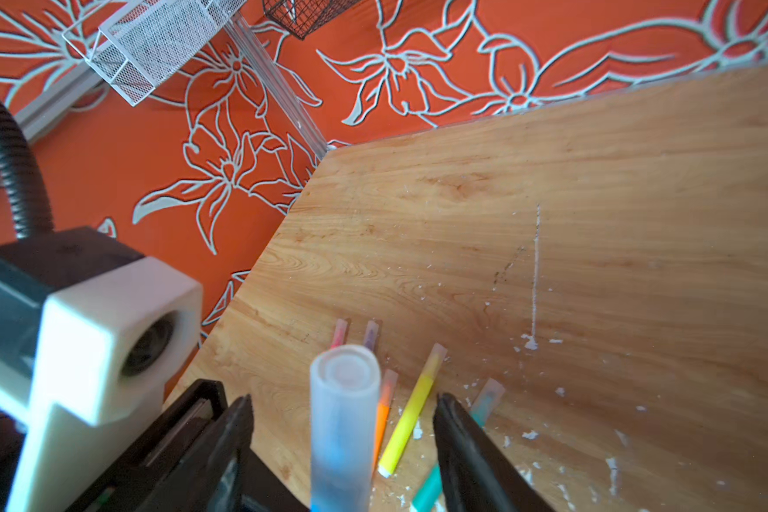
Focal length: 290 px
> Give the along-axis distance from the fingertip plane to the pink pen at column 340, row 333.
0.263 m
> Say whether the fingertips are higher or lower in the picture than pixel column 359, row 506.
higher
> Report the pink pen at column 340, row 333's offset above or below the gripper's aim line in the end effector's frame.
down by 0.209 m
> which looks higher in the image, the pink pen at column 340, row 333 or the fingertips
the pink pen at column 340, row 333
